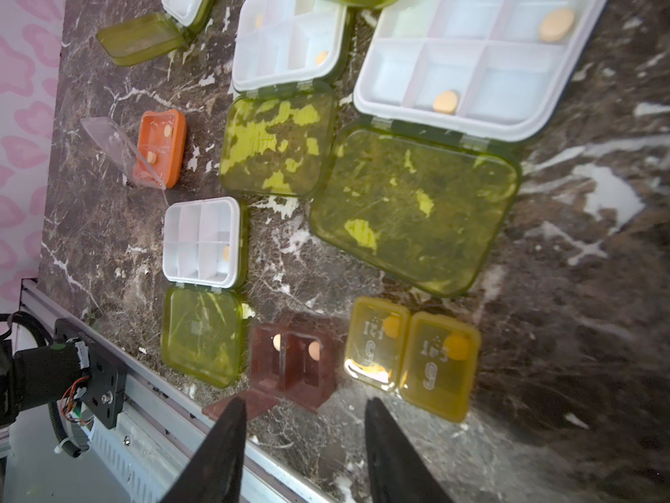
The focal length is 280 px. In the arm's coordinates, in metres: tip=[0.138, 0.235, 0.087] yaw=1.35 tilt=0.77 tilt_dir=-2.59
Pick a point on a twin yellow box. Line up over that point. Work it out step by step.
Twin yellow box: at (408, 356)
Going straight down, the gripper lands at: (367, 365)
Gap right in the picture: about 0.020 m
Gap up in the picture: about 0.008 m
Picture right, in the arm's axes = (cos(yaw), sin(yaw)) = (cos(1.35), sin(1.35)) = (0.219, 0.976)
Picture up, in the arm's axes = (-sin(yaw), cos(yaw)) = (-0.976, 0.219)
Move = gap right * picture right + gap up * picture up = 0.020 * (0.219, 0.976) + 0.008 * (-0.976, 0.219) = (-0.003, 0.021) m
Goal = tip + move = (0.138, 0.235) + (-0.003, 0.021) = (0.135, 0.256) m
Distance to move = sqrt((-0.003)^2 + 0.021^2) = 0.021 m
Lined up to begin with (within 0.02 m)? 0.021 >= 0.02, so no
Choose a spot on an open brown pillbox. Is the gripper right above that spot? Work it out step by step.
Open brown pillbox: at (291, 356)
Going straight down, the gripper lands at: (367, 365)
Gap right in the picture: about -0.053 m
Gap up in the picture: about -0.006 m, ignoring height (the point only appears above the landing spot because of the viewpoint)
Picture right, in the arm's axes = (cos(yaw), sin(yaw)) = (cos(1.35), sin(1.35)) = (0.219, 0.976)
Picture up, in the arm's axes = (-sin(yaw), cos(yaw)) = (-0.976, 0.219)
Move = gap right * picture right + gap up * picture up = -0.053 * (0.219, 0.976) + (-0.006) * (-0.976, 0.219) = (-0.006, -0.053) m
Goal = tip + move = (0.138, 0.235) + (-0.006, -0.053) = (0.132, 0.182) m
Distance to move = sqrt((-0.006)^2 + (-0.053)^2) = 0.053 m
Lined up (within 0.02 m)? 0.053 >= 0.02, so no
